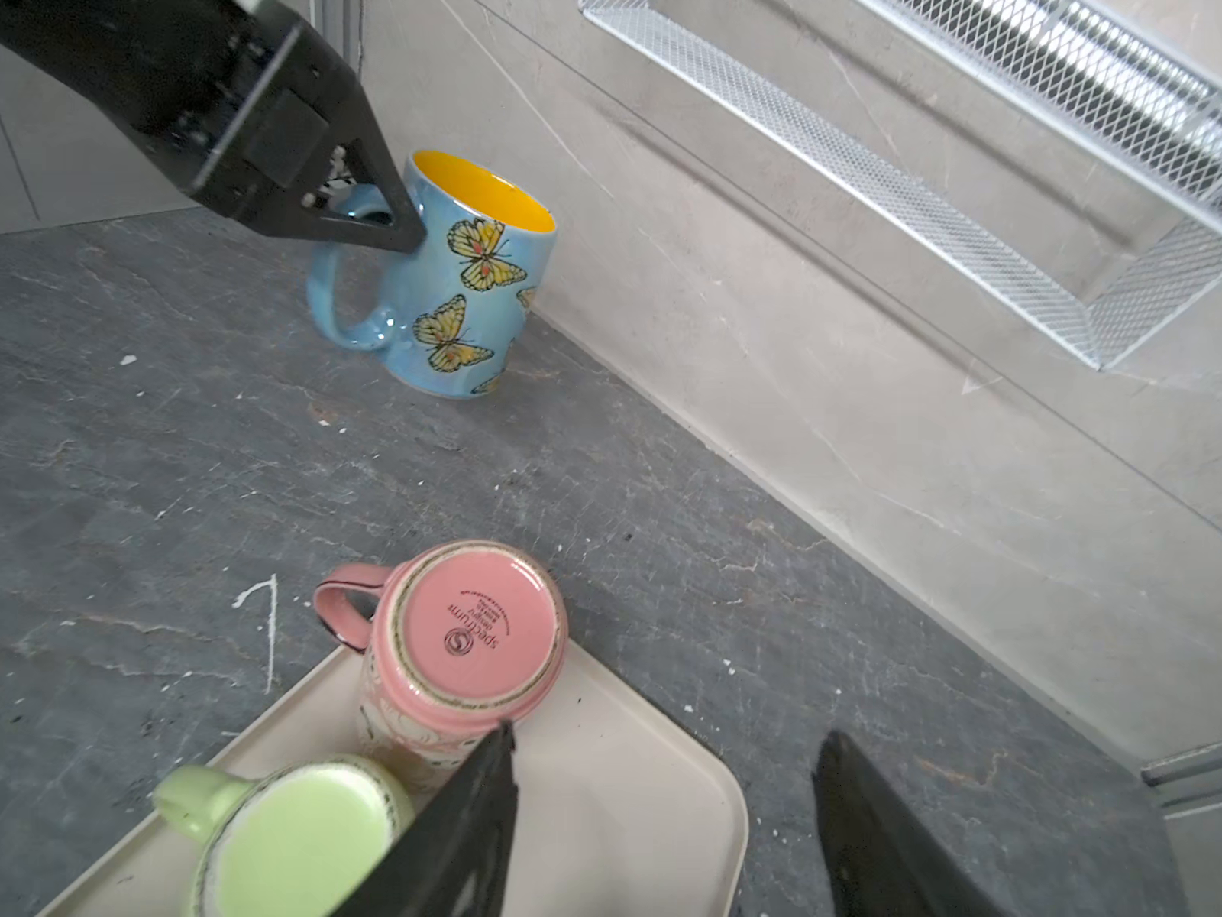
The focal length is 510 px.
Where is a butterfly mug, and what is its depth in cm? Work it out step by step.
Location: (454, 297)
Endpoints: (384, 364), (474, 164)
Apparent size = sqrt((474 - 384)^2 + (364 - 164)^2) = 219 px
Physical size ≈ 12.6 cm
Distance = focal length * physical size / apparent size = 510 * 12.6 / 219 = 29.3 cm
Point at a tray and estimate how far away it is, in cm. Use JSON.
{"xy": [633, 810], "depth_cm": 32.2}
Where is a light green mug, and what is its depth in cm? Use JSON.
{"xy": [297, 832], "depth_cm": 17.9}
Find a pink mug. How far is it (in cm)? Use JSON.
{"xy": [460, 641], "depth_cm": 22.9}
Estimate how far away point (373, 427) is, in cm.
41.7
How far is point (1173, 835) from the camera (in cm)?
54.7
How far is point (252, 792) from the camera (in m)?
0.182
